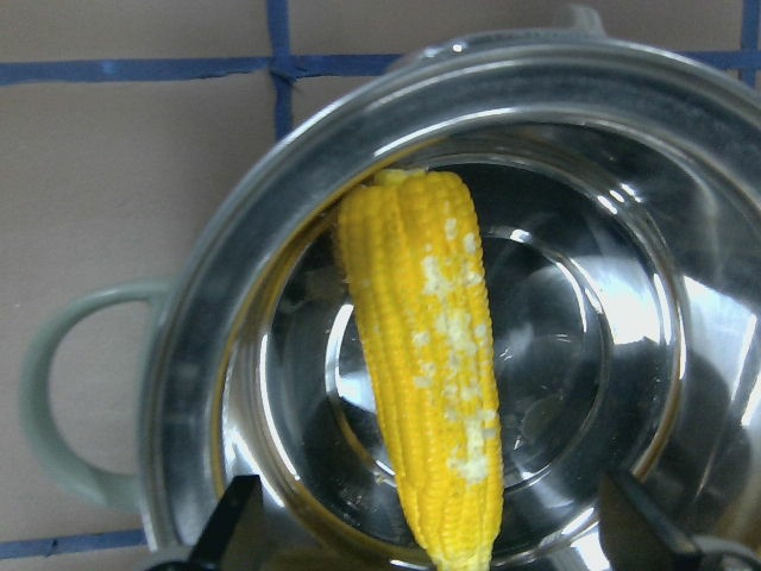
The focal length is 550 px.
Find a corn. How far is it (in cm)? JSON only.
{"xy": [408, 226], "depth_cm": 18.6}
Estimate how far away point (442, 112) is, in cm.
15.2
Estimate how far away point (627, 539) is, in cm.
12.8
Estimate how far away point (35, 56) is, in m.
0.247
